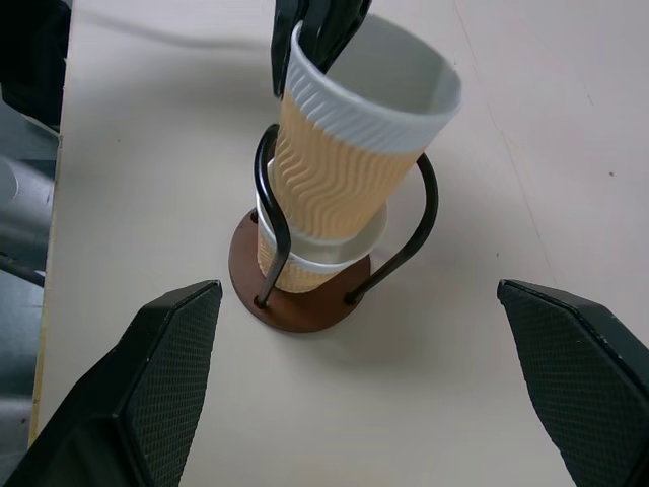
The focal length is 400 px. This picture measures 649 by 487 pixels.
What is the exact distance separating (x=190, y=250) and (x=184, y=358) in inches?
8.39

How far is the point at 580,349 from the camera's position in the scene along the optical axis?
0.07 metres

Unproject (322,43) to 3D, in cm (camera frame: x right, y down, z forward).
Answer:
(0.1, -7.2, 14.3)

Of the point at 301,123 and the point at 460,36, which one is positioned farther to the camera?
the point at 460,36

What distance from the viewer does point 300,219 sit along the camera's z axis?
0.18 meters

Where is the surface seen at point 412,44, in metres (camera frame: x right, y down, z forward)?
(0.036, -0.077, 0.153)

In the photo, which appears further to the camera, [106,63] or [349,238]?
[106,63]

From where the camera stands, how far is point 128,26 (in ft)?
1.11

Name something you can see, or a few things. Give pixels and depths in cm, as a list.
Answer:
- paper cup (350, 133): 13.2 cm

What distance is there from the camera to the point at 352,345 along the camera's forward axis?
0.925ft

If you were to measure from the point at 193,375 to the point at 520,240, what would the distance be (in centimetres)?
34.6

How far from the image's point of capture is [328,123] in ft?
0.43

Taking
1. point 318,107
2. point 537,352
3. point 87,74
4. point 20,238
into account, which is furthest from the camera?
point 20,238

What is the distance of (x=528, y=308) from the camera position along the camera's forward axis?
0.09 m

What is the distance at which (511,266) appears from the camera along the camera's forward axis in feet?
1.12

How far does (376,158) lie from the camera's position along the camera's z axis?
0.463 feet

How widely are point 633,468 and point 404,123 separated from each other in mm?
100

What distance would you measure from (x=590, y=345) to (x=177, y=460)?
7.7 centimetres
